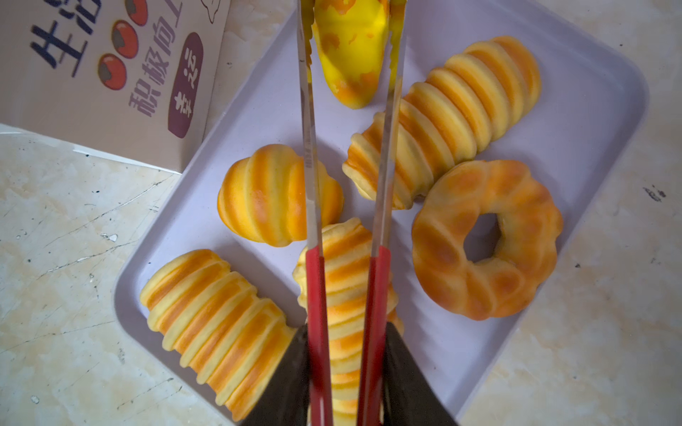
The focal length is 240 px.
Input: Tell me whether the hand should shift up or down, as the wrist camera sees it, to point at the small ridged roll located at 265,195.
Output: up
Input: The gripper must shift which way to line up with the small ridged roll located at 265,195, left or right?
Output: left
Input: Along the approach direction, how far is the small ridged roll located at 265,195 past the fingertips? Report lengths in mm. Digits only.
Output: 74
